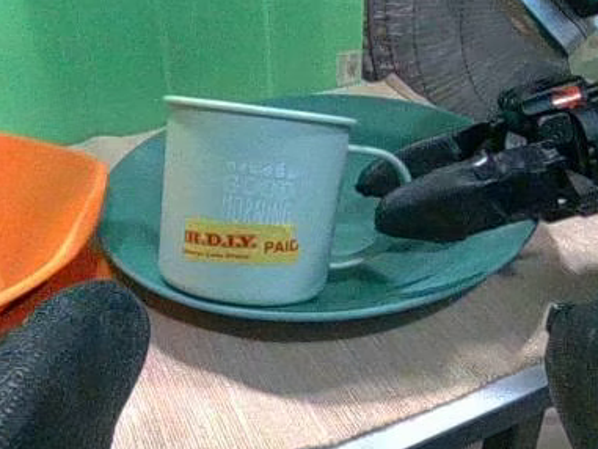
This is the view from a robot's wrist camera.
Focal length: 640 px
(1) is the surface at (x=49, y=430) closer than 5 cm to the camera
Return a boolean.
Solution: False
(2) is the surface at (x=145, y=168) closer than 20 cm to the camera
Return a boolean.
Solution: False
(3) is the surface at (x=160, y=339) closer than 50 cm to the camera
Return a boolean.
Solution: True
(4) is the surface at (x=71, y=198) closer than 72 cm to the camera
Return a boolean.
Solution: True
(5) is the surface at (x=165, y=382) closer than 60 cm to the camera
Return a boolean.
Solution: True
(6) is the surface at (x=309, y=269) closer than 40 cm to the camera
Return a boolean.
Solution: True
(7) does the surface at (x=507, y=229) sit further than 20 cm away from the lens
Return a boolean.
Solution: True
(8) If you stretched a string from the surface at (x=309, y=269) straight to the surface at (x=71, y=198), how long would it be?
Solution: 12.7 cm.
